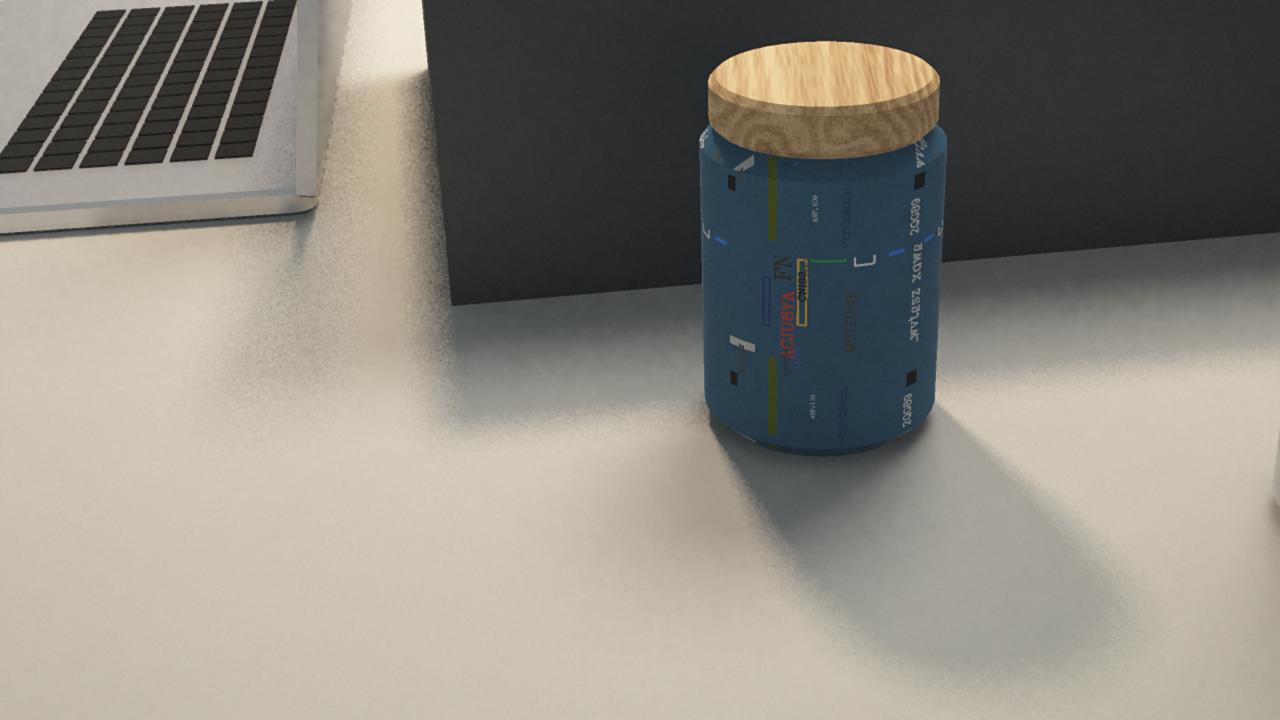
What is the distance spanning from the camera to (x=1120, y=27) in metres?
0.608

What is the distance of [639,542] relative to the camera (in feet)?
1.556

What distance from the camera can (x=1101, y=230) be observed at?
0.642 m

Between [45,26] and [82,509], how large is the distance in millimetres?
519

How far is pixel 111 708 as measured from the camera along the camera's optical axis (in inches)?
16.37

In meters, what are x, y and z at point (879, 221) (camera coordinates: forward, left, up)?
(0.475, -0.067, 0.038)

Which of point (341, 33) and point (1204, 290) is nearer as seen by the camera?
point (1204, 290)

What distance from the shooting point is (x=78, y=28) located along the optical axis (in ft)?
3.057

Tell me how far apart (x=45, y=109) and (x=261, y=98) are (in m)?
0.101

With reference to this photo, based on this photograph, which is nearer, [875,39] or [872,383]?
[872,383]

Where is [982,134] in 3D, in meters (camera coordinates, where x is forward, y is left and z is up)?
(0.618, -0.124, 0.082)

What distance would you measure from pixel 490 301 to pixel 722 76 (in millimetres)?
163

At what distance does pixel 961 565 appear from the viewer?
0.459m

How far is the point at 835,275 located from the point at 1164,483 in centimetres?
11.4

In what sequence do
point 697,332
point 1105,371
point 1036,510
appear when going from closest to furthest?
point 1036,510 < point 1105,371 < point 697,332

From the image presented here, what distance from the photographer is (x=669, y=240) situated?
620 millimetres

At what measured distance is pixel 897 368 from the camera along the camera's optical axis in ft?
1.640

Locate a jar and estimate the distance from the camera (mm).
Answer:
(822, 245), 476 mm
